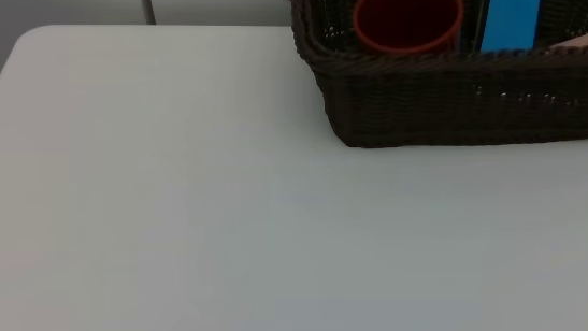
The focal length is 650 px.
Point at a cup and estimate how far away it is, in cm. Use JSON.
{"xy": [406, 14], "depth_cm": 53.3}
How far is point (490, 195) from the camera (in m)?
0.522
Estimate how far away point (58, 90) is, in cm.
57.5
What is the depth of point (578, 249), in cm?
49.0
